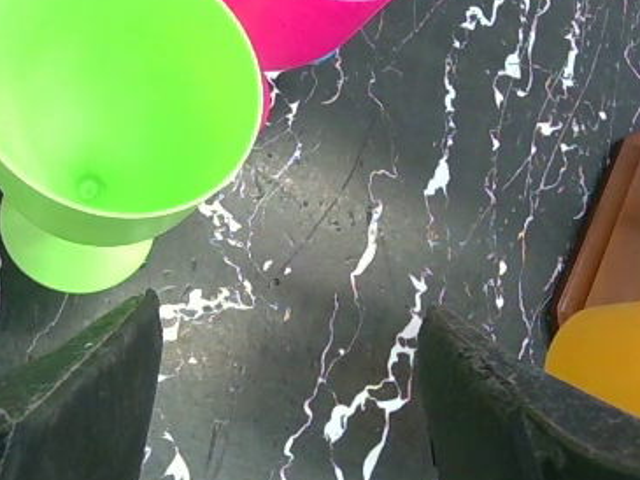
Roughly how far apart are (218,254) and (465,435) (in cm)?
26.5

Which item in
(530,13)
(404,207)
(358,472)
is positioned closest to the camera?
(358,472)

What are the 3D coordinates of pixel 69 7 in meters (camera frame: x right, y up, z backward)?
(-0.079, 0.074, -0.213)

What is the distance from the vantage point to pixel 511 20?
0.482 meters

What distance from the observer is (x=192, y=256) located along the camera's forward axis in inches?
14.01

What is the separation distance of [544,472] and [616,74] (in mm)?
500

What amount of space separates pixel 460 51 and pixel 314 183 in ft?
0.487

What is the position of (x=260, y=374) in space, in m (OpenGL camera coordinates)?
(-0.031, -0.069, -0.357)

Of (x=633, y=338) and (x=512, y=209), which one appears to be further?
(x=512, y=209)

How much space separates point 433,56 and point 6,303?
297 mm

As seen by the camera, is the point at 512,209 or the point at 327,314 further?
the point at 512,209

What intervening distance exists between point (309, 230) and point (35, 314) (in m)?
0.150

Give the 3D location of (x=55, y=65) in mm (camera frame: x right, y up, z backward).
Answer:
(-93, 61, -235)

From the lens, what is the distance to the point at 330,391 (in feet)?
1.214

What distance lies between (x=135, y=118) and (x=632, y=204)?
1.156 feet

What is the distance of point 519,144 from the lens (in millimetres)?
460

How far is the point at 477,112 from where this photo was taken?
45.2cm

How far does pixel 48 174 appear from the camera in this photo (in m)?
0.273

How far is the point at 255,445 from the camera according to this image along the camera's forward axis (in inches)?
13.71

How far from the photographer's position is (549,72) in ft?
1.593

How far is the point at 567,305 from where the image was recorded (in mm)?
433

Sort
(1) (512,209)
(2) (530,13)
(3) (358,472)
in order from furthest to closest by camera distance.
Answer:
1. (2) (530,13)
2. (1) (512,209)
3. (3) (358,472)
